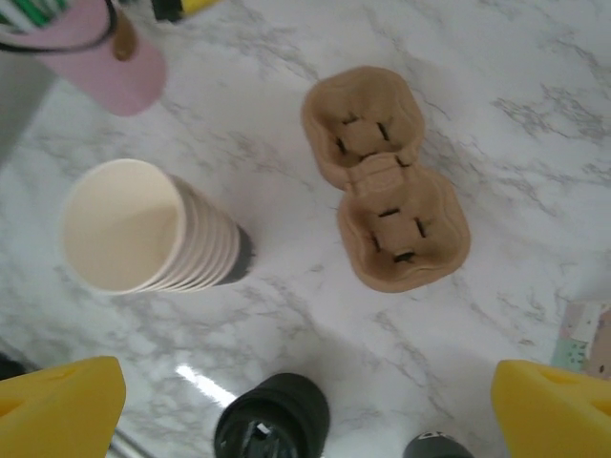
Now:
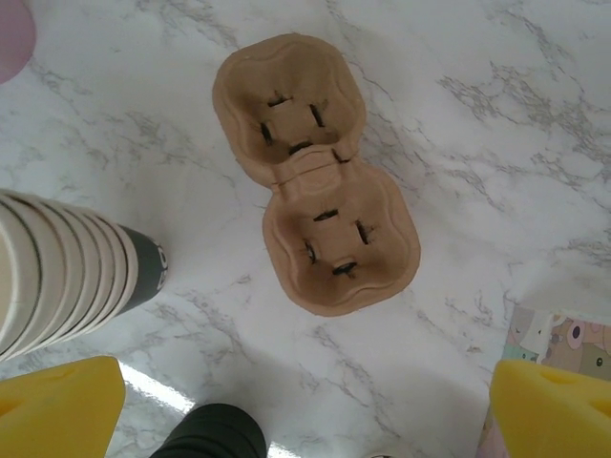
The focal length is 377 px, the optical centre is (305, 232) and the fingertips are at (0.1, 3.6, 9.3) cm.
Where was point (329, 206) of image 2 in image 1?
[392, 204]
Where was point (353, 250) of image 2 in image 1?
[412, 242]
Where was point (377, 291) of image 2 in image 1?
[432, 271]
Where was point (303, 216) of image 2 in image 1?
[370, 211]
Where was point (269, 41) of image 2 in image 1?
[345, 72]
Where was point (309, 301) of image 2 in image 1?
[373, 277]
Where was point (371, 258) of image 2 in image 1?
[428, 248]
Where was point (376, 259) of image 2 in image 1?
[432, 249]
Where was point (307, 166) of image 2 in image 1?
[375, 168]
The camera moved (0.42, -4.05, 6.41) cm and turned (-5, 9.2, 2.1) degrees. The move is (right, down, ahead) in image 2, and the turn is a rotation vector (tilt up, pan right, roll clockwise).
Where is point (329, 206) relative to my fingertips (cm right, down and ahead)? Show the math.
Same point in image 1: (392, 204)
Lens distortion: small
With the camera's turn undone = (392, 204) rotated by (5, -9.2, -2.1) degrees = (329, 170)
Disparity in y = 170 - 206 = -36 px
Pixels from centre = 170 - 232 = -62 px
Depth = (focal length * move down - pixels from centre * move ahead) / disparity = (377 * (-4.05) - (-62) * 6.41) / (-36) = (-1526.85 - (-397.42)) / (-36) = -1129.43 / (-36) = 31.4 cm
Right of the camera = (x - centre x) * depth / focal length = (329 - 305) * 31.4 / 377 = 2.0 cm
Down from the camera = (y - centre y) * depth / focal length = (206 - 232) * 31.4 / 377 = -2.2 cm
From the fingertips = (right, down, depth) - fingertips = (2.0, -2.2, 31.4) - (0.1, 3.6, 9.3) = (1.9, -5.8, 22.1) cm
Between the fingers? no
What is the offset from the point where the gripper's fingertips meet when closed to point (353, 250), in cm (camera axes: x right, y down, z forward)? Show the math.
Same point in image 1: (412, 242)
Lens distortion: small
With the camera's turn undone = (412, 242) rotated by (5, -9.2, -2.1) degrees = (349, 206)
Disparity in y = 206 - 250 = -44 px
Pixels from centre = 206 - 232 = -26 px
Depth = (focal length * move down - pixels from centre * move ahead) / disparity = (377 * (-4.05) - (-26) * 6.41) / (-44) = (-1526.85 - (-166.66)) / (-44) = -1360.19 / (-44) = 30.9 cm
Right of the camera = (x - centre x) * depth / focal length = (353 - 305) * 30.9 / 377 = 3.9 cm
Down from the camera = (y - centre y) * depth / focal length = (250 - 232) * 30.9 / 377 = 1.5 cm
From the fingertips = (right, down, depth) - fingertips = (3.9, 1.5, 30.9) - (0.1, 3.6, 9.3) = (3.8, -2.1, 21.6) cm
Between the fingers? no
